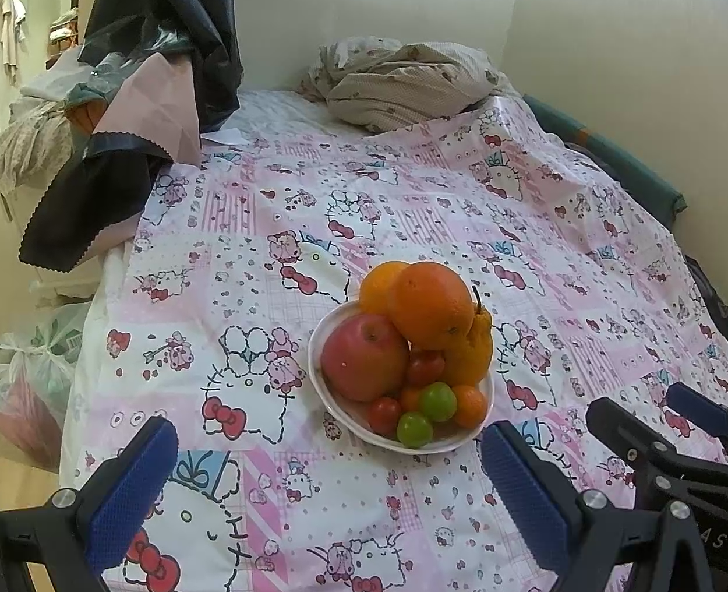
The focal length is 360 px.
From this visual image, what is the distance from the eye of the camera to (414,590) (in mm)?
203

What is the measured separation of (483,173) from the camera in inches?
32.75

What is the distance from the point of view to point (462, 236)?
0.60 meters

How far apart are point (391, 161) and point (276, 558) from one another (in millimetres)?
798

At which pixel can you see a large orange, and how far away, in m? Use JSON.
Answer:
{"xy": [434, 306], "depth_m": 0.273}

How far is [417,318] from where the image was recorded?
11.04 inches

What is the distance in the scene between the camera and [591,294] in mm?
562

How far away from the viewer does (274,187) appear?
0.59 meters

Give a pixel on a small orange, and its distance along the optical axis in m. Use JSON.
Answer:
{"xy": [469, 405], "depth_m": 0.302}

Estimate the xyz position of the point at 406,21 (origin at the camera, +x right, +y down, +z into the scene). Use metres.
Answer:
(0.232, -1.278, 1.304)

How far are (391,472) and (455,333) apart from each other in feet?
0.44

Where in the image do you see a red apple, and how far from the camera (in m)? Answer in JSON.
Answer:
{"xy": [364, 359], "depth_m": 0.302}

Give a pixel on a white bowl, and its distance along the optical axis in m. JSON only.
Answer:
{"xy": [434, 446], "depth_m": 0.293}

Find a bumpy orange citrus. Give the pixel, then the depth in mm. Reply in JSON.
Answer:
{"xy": [475, 353], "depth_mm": 327}

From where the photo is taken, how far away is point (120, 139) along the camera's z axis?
351mm

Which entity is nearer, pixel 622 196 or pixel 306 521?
pixel 306 521

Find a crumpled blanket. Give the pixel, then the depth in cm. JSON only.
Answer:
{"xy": [402, 85], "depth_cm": 85.9}

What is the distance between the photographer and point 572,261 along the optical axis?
25.16 inches

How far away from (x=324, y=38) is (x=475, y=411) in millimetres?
1591

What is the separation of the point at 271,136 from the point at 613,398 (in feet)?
3.00

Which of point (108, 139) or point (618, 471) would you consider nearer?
point (618, 471)

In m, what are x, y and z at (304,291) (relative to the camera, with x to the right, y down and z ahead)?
(-0.072, -0.006, 0.428)

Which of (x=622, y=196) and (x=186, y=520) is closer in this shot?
(x=186, y=520)
